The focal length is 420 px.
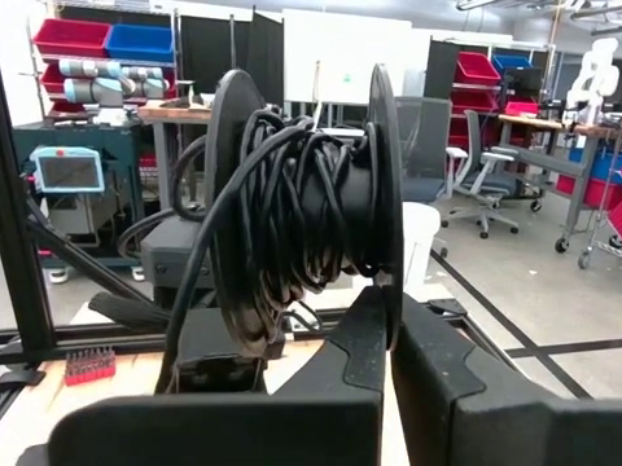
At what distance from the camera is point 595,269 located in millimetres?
2854

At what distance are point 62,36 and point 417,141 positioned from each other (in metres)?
2.986

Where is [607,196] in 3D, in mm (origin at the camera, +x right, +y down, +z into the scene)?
(2140, -268, 2834)

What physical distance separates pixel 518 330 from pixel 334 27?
3.570 metres

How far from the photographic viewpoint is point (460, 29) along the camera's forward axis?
5.069 meters

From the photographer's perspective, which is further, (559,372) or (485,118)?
(485,118)

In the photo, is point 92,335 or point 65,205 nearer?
point 92,335

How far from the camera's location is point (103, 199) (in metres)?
2.587

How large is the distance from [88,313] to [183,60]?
3.477 m

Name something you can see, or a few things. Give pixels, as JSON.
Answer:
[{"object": "black spool", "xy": [302, 194]}]

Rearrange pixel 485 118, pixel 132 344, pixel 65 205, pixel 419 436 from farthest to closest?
1. pixel 485 118
2. pixel 65 205
3. pixel 132 344
4. pixel 419 436

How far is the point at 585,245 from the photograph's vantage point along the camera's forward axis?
3224 millimetres

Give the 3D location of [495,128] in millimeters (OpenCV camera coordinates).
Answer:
(1825, -1031, 3986)

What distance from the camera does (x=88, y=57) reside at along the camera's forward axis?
3.561 m

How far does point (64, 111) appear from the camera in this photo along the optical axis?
239.9cm

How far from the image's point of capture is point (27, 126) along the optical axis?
87.85 inches

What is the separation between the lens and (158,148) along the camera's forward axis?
2.377m

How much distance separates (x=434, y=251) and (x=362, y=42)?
2537 millimetres
